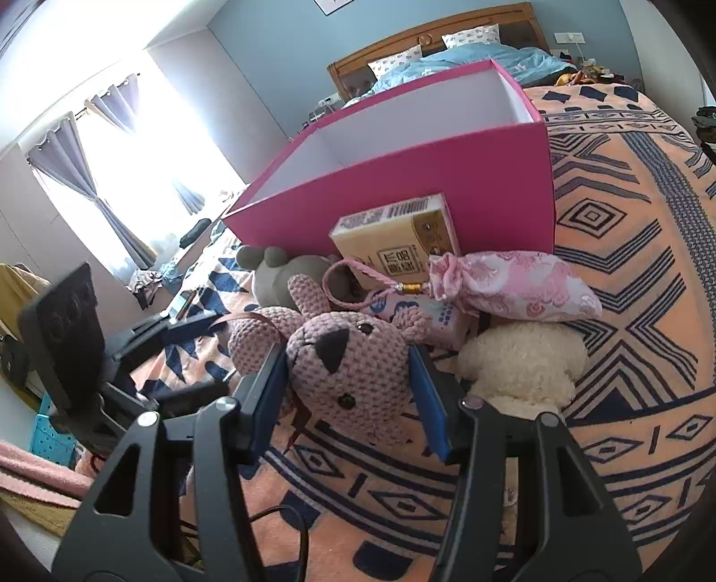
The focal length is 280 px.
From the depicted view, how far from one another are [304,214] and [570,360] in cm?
20.2

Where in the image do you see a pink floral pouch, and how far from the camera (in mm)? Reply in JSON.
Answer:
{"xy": [515, 287], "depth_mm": 107}

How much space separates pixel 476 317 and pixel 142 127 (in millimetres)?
2757

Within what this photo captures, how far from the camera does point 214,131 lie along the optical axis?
206.8 cm

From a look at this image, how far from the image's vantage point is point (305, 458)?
6.30 inches

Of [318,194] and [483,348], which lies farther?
[318,194]

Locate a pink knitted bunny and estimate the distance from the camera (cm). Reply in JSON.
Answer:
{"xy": [345, 363], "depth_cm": 10.6}

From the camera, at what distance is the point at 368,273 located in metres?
0.170

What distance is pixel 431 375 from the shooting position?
9.2cm

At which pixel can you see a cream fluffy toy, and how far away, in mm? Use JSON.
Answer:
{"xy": [524, 363], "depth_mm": 99}

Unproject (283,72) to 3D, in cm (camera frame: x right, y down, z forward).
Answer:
(-61.1, -198.8, 200.2)

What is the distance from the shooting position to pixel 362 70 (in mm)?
1702

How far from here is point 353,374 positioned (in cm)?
10.6

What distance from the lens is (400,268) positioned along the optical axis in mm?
172

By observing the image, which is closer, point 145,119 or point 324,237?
point 324,237

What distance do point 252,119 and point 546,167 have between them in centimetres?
292.6

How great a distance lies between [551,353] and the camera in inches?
3.80

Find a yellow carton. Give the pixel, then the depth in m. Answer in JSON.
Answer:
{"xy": [398, 246], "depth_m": 0.160}

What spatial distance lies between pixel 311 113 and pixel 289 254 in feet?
8.311

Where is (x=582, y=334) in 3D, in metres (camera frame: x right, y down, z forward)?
(0.140, 0.031, 0.118)

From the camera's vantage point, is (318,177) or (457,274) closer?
(457,274)
